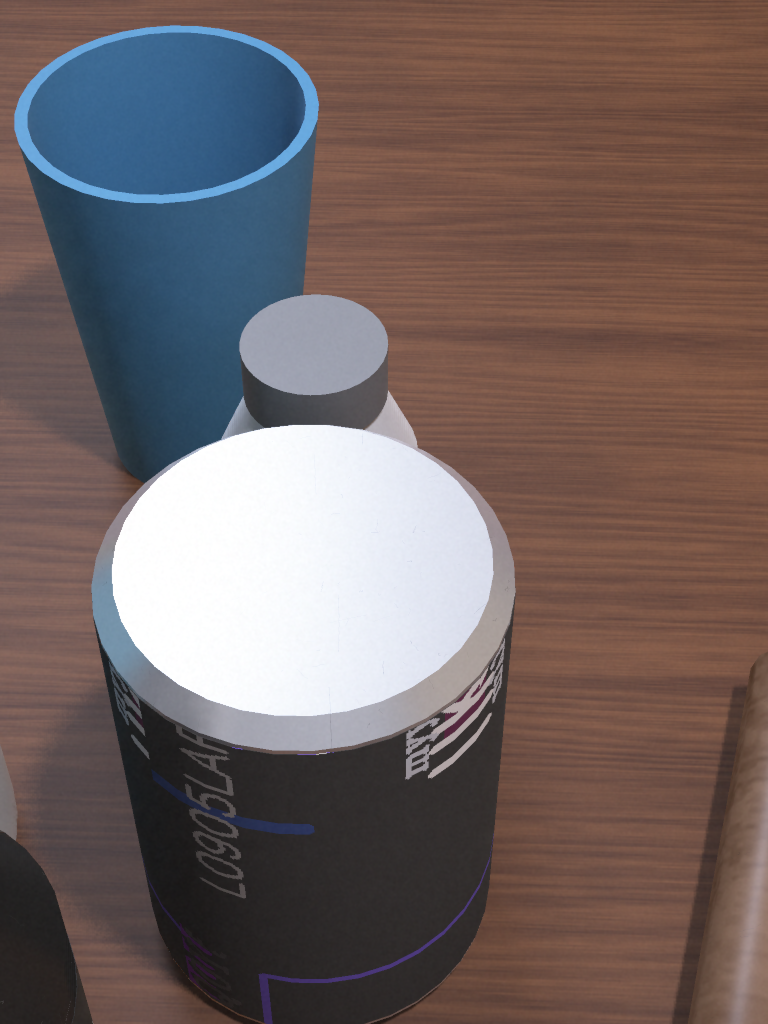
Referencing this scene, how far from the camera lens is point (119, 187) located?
435 millimetres

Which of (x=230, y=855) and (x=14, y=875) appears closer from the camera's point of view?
(x=14, y=875)

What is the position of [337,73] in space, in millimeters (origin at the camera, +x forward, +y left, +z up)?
(586, 16, 151)

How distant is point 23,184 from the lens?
0.54 meters

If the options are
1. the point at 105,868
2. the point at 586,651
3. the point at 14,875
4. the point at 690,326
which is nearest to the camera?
the point at 14,875

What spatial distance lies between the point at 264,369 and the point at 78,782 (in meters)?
0.12

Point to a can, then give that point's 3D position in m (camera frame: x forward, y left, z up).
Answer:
[310, 714], at (0.273, 0.012, -0.032)

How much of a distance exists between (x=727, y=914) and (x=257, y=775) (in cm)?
12.0

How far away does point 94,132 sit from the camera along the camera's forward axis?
42.1 cm

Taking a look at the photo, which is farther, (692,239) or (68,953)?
(692,239)

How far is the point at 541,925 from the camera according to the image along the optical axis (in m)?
0.37

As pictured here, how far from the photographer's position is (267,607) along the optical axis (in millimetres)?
287

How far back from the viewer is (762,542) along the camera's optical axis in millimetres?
443

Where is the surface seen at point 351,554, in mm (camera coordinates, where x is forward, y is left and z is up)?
(295, 6, -7)

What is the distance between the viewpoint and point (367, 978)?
334 mm

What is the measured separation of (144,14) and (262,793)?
1.324 feet

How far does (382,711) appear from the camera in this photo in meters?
0.27

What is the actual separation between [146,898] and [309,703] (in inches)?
4.73
